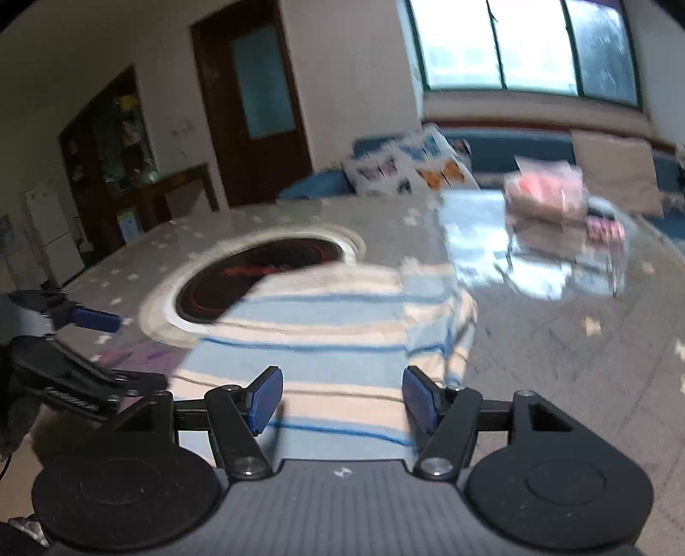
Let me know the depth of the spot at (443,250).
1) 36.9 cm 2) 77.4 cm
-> 1
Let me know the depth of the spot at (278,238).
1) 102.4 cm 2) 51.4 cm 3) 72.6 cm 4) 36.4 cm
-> 2
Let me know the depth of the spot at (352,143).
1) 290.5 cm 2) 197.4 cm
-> 2
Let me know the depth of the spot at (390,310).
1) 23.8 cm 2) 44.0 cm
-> 1
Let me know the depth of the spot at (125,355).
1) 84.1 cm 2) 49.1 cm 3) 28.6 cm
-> 3
